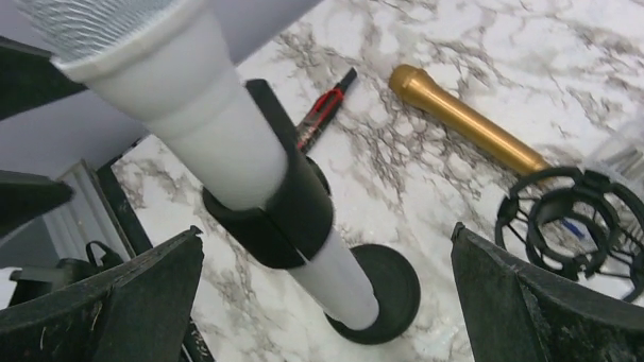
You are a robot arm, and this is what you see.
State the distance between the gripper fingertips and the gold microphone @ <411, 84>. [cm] 41.2 cm.
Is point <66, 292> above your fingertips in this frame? No.
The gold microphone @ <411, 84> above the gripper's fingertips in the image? Yes.
